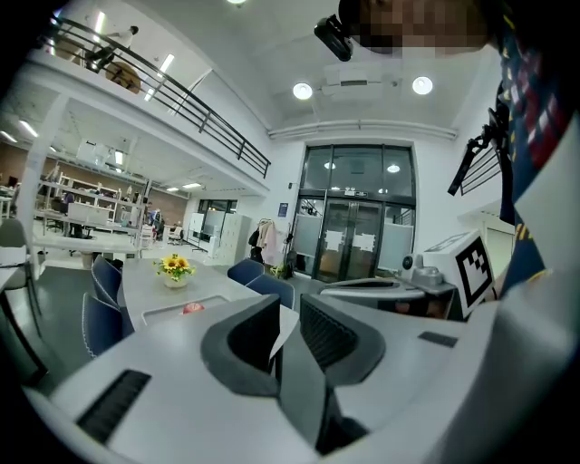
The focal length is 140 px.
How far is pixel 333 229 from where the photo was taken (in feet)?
12.456

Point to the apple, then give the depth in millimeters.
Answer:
(191, 307), 377 millimeters

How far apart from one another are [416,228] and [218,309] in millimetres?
4300

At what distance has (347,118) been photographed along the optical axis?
3.223m

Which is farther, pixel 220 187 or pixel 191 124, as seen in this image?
pixel 220 187

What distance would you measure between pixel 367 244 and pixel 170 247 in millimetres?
6795

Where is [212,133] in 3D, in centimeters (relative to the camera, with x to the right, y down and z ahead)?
(-183.0, -230.7, 259.6)

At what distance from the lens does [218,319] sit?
0.064 m

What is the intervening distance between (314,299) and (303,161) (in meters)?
4.735

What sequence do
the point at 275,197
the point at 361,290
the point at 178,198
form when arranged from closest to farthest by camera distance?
the point at 361,290 < the point at 275,197 < the point at 178,198

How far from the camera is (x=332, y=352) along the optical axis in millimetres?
65

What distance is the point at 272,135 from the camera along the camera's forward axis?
14.077ft

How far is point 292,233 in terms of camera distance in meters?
4.014

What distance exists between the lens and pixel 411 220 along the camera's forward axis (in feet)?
9.876

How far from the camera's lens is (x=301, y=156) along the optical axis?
413.9cm

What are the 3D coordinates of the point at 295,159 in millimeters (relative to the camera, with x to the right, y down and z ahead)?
(204, -2362, 4205)

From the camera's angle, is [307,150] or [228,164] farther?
[307,150]

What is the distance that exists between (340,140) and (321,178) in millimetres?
1373
